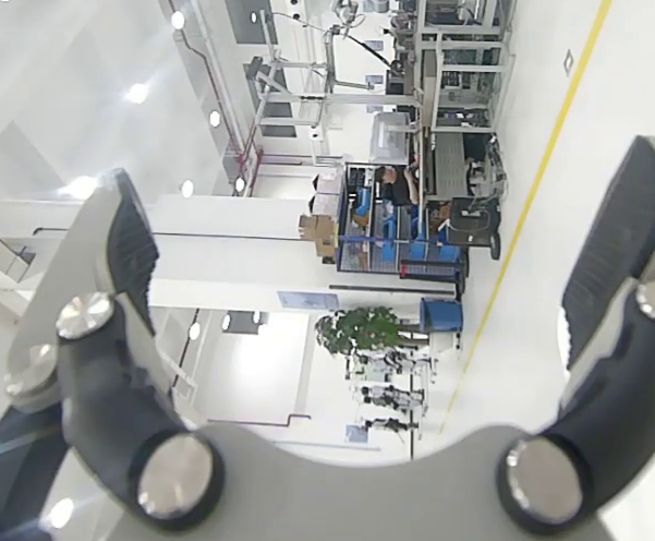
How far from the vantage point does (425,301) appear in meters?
5.819

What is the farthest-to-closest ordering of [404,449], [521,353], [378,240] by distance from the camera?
[404,449]
[378,240]
[521,353]

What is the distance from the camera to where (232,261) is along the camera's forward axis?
572.0 cm

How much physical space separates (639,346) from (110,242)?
9.5 centimetres

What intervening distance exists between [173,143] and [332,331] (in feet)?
10.857

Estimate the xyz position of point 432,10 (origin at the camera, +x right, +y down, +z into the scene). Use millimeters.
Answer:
(978, -2406, 4019)

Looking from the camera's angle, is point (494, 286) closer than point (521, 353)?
No

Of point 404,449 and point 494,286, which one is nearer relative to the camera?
point 494,286

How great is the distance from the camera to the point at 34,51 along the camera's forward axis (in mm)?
4068

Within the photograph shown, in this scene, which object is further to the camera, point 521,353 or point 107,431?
point 521,353

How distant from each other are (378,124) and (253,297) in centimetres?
240.5

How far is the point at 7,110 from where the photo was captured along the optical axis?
4019 mm

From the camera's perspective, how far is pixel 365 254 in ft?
18.073

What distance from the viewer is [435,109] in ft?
14.247

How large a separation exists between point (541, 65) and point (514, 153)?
2.671 feet

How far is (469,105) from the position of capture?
4401 millimetres

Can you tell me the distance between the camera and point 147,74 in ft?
19.409

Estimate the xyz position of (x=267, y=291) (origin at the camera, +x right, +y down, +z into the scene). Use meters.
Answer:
(-0.633, 0.151, 5.711)

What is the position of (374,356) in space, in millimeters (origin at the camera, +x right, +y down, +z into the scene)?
(651, 1003, 6850)

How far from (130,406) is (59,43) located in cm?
522.6

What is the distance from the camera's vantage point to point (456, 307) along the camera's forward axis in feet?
18.934

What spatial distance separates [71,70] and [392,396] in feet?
18.319

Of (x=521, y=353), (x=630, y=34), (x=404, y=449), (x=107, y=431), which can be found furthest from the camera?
(x=404, y=449)
